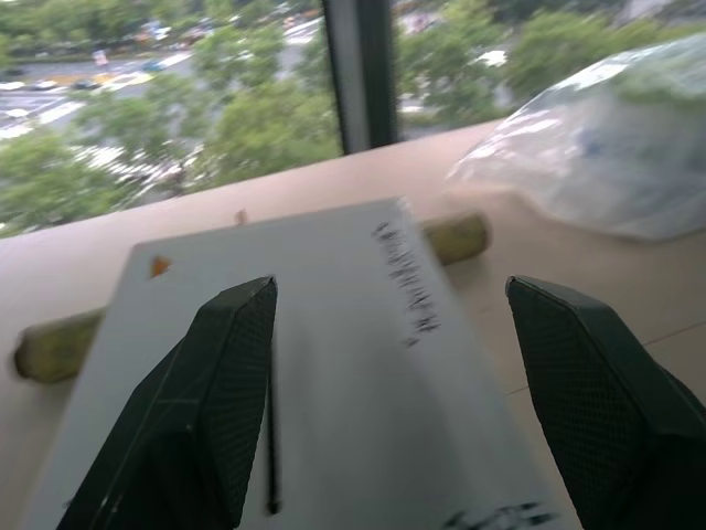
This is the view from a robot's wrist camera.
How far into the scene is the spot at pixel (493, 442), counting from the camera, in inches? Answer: 4.3 inches
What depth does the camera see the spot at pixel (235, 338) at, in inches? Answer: 2.8 inches
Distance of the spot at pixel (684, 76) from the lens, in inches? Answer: 13.8 inches
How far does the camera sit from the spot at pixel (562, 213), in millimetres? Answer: 366 millimetres
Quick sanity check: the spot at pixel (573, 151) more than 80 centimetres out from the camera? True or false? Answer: false
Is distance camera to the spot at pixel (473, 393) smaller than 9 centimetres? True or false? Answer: false
